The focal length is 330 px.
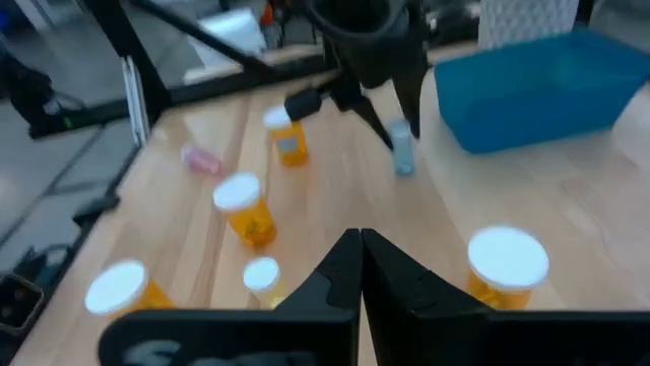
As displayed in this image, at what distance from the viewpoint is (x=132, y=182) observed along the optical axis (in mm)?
475

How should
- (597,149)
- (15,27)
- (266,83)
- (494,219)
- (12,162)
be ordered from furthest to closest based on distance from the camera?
1. (15,27)
2. (12,162)
3. (266,83)
4. (597,149)
5. (494,219)

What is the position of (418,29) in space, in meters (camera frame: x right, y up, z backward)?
(0.065, 0.110, -0.232)

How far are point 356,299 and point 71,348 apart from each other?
0.350 meters

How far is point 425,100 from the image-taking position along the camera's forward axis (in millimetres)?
480

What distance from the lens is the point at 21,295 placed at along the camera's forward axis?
0.312 meters

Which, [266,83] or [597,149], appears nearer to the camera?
[597,149]

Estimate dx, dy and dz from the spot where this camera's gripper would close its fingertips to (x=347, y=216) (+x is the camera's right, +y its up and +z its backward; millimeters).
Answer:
(11, -14, -234)

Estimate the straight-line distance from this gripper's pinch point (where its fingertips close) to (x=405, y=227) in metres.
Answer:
0.218

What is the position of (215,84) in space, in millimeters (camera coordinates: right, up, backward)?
(-216, 194, -638)

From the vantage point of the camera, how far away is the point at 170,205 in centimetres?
41.6

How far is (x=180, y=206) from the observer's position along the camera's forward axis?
41.0 centimetres

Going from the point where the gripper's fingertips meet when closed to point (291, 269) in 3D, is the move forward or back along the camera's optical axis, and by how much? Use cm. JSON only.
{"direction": "forward", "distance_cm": 19.8}

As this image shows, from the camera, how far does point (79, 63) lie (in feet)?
12.838

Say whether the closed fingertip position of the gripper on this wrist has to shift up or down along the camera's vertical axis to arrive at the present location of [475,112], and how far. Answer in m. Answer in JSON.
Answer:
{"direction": "up", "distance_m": 0.092}

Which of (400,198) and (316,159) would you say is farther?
(316,159)

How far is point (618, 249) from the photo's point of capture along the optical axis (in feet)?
0.843

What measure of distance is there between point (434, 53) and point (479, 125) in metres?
0.301

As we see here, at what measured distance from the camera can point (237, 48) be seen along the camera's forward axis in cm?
58.5

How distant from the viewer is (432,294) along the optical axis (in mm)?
63

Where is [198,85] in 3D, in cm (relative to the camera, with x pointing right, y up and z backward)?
(-25.4, 19.5, -64.8)

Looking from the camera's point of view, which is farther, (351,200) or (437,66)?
(437,66)

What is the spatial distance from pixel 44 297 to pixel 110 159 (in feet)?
7.947

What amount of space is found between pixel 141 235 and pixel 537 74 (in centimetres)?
53.7

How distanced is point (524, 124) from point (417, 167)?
0.117 meters

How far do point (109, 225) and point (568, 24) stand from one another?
0.686 m

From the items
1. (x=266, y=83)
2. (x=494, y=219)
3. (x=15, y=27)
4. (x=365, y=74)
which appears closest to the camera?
(x=365, y=74)
